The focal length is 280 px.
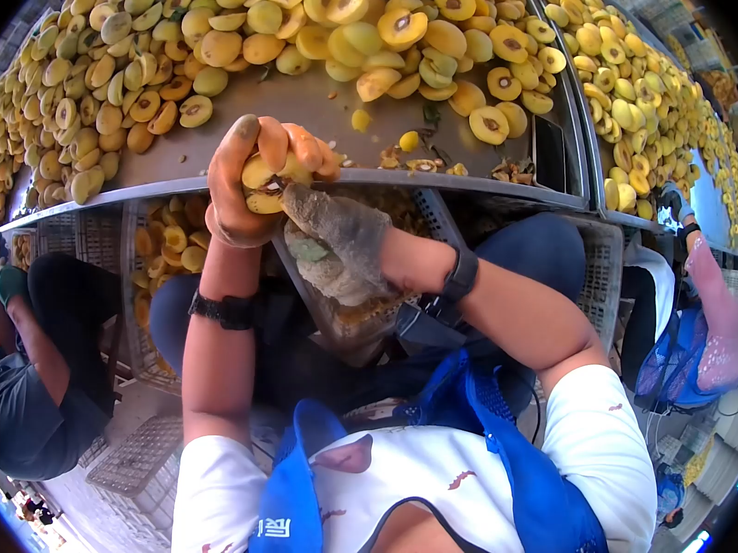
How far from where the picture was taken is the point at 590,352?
25.2 centimetres

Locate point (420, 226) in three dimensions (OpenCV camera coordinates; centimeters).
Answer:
(13.4, -12.9, 72.1)

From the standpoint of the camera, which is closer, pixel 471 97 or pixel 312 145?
pixel 312 145

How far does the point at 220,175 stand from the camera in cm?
20.1

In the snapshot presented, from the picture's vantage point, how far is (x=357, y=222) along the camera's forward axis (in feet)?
0.750

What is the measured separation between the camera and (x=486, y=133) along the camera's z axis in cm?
40.3

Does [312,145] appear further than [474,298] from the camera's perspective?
No

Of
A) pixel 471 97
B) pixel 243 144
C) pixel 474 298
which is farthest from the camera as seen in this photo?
pixel 471 97

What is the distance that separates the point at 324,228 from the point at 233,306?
0.140 metres

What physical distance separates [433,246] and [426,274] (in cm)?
2.7

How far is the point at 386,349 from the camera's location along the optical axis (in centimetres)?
62.7

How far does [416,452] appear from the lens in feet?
0.781

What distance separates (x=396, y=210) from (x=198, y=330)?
1.730ft

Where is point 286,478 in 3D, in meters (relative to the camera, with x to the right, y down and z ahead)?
(-0.076, 0.190, 0.207)

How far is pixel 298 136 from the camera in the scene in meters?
0.203

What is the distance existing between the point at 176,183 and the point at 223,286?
228 mm

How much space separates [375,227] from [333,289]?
7.2 cm

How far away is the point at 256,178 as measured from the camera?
0.217 meters

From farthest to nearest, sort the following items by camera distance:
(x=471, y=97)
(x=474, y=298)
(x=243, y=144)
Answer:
1. (x=471, y=97)
2. (x=474, y=298)
3. (x=243, y=144)

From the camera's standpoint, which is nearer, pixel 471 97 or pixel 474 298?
pixel 474 298

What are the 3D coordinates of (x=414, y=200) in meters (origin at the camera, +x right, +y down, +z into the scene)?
(0.117, -0.197, 0.707)

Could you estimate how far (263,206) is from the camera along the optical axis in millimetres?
245

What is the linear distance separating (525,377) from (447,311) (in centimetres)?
26.2
